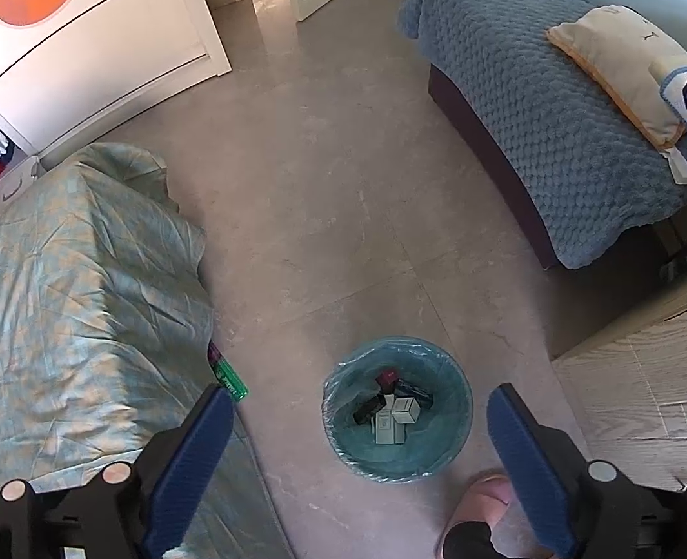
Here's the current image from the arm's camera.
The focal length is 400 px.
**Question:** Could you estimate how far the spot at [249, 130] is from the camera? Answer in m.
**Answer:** Depth: 1.079 m.

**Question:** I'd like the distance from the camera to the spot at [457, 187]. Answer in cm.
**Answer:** Depth: 95.1 cm.

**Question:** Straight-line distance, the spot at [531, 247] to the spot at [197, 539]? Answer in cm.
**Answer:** Looks like 89.4 cm.

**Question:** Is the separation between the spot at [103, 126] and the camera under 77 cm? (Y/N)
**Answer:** N.

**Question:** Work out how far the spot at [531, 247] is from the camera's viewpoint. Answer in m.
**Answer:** Roughly 0.877 m from the viewpoint.

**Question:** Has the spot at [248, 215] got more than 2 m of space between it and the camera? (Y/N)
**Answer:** N.

